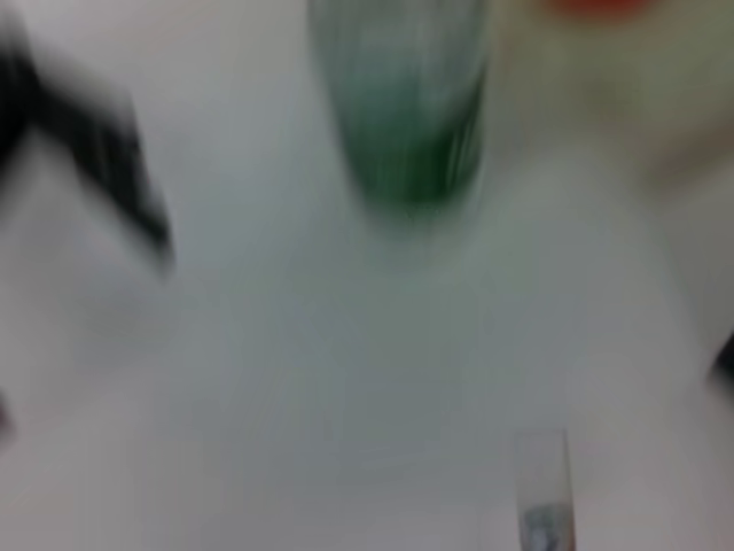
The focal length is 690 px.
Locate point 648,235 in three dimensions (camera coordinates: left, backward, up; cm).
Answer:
(-12.3, -31.5, 1.9)

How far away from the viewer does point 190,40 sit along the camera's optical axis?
0.43m

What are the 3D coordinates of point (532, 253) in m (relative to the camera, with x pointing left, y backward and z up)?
(-0.073, -0.321, 0.011)

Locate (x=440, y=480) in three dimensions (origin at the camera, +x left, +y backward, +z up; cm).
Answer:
(-2.7, -28.1, -8.2)

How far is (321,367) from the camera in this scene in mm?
313

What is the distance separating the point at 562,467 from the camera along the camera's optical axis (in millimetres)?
274

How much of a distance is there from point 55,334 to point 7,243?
7.1cm

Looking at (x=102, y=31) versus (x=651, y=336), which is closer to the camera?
(x=651, y=336)

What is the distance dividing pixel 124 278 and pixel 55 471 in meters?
0.10

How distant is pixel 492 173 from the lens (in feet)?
1.13

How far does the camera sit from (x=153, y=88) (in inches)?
16.36

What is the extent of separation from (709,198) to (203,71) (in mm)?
284

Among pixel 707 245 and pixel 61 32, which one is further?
pixel 61 32

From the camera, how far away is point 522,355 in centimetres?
29.9

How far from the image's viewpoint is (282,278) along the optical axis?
0.34 metres

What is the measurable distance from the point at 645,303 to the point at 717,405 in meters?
0.05

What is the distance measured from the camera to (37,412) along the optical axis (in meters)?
0.33

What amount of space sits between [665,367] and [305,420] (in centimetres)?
15.2

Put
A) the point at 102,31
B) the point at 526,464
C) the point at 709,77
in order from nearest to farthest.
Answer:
the point at 526,464 → the point at 709,77 → the point at 102,31

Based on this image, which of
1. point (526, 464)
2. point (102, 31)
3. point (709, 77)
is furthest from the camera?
point (102, 31)

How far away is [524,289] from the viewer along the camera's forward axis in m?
0.31

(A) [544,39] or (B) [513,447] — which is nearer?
(B) [513,447]

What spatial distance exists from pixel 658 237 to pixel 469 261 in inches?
3.32
